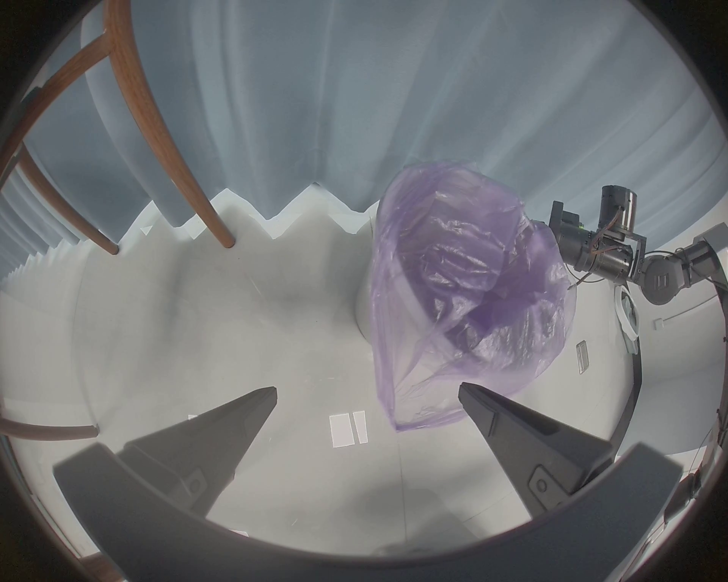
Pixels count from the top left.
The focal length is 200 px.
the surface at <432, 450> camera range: 30.1 cm
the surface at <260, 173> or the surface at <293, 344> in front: the surface at <260, 173>
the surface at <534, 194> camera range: 34.5 cm
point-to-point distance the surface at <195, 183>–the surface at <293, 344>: 28.8 cm
